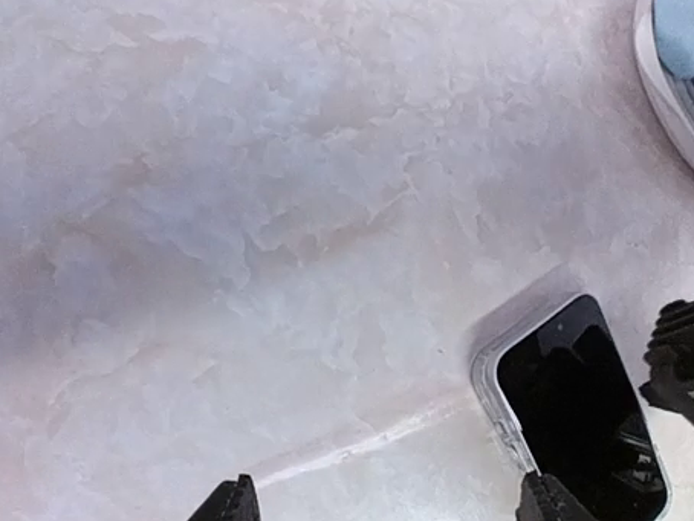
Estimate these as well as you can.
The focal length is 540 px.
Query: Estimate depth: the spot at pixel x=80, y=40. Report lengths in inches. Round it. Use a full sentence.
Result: Along the camera's viewing axis, the spot at pixel x=80, y=40 is 8 inches out.
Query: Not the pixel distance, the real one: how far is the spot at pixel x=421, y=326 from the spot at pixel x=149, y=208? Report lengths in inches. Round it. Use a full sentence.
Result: Taking depth into account, the spot at pixel x=421, y=326 and the spot at pixel x=149, y=208 are 5 inches apart.
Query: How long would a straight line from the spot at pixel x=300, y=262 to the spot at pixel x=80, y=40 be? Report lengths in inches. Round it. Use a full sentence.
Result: The actual distance between the spot at pixel x=300, y=262 and the spot at pixel x=80, y=40 is close to 6 inches.
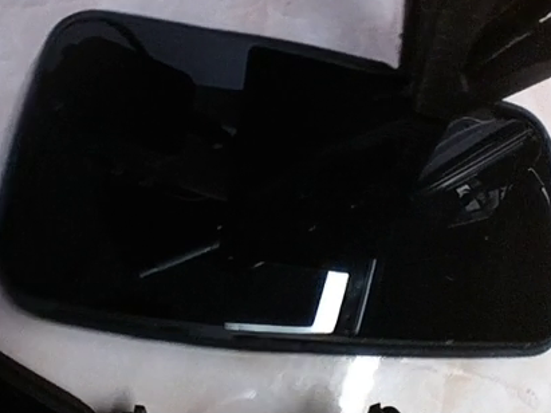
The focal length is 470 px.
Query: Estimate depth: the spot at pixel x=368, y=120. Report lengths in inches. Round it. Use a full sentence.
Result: Along the camera's viewing axis, the spot at pixel x=368, y=120 is 5 inches out.
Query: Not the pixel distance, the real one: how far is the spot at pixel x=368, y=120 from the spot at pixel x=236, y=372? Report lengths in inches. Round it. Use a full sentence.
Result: Taking depth into account, the spot at pixel x=368, y=120 and the spot at pixel x=236, y=372 are 3 inches apart.
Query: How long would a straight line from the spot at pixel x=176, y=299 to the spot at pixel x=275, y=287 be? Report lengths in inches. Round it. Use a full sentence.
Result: The actual distance between the spot at pixel x=176, y=299 and the spot at pixel x=275, y=287 is close to 1 inch.
